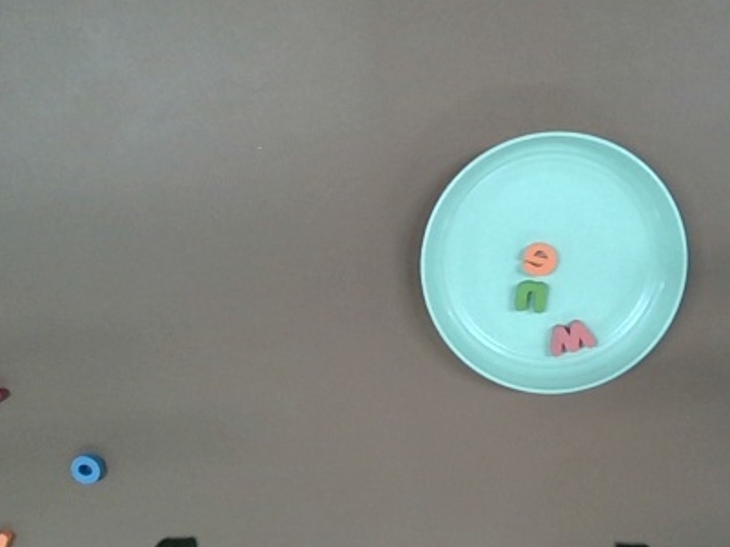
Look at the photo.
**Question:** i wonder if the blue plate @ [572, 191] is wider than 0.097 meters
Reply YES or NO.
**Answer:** YES

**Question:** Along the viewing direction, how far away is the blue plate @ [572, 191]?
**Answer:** About 20.8 inches

